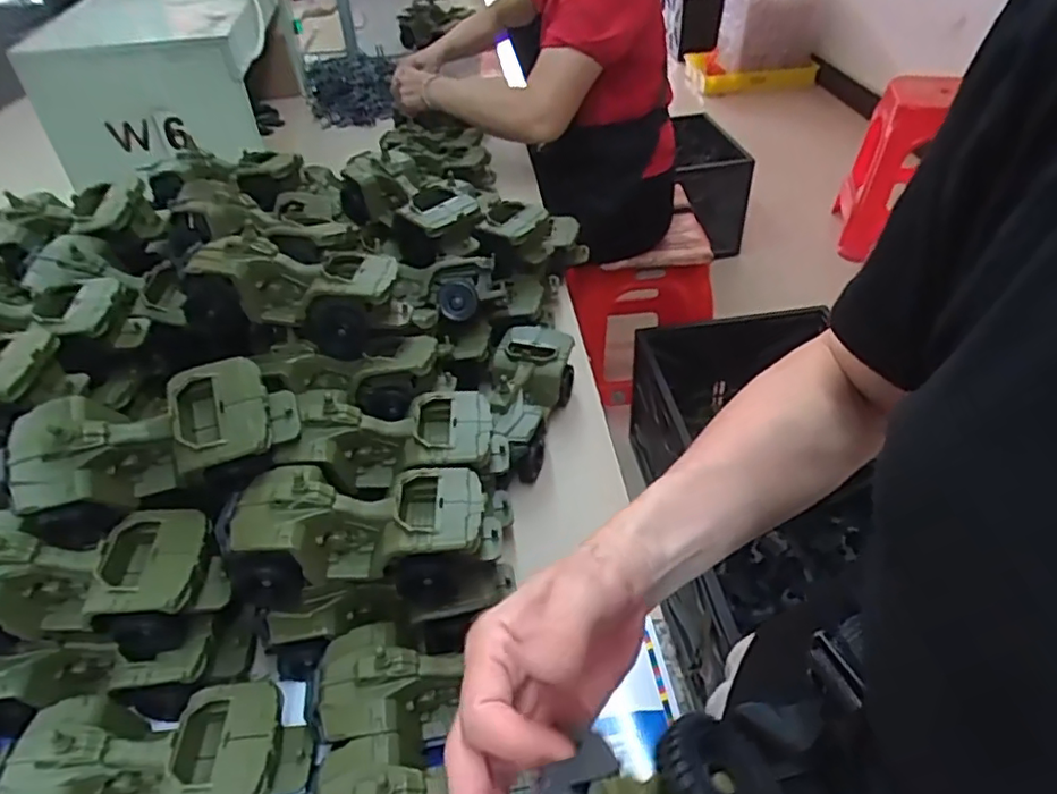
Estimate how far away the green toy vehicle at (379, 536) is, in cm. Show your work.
Endpoints: (219, 538), (503, 538)
Real size ≈ 20.7 cm
Apparent size = 503 - 219 = 284 px
Focal length ≈ 680 px
Distance from the camera = focal length × real size / apparent size = 680 × 20.7 / 284 = 49.6 cm
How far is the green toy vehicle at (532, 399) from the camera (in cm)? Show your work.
Endpoints: (532, 324), (532, 483)
Real size ≈ 16.4 cm
Apparent size = 483 - 324 = 159 px
Distance from the camera = focal length × real size / apparent size = 680 × 16.4 / 159 = 70.1 cm
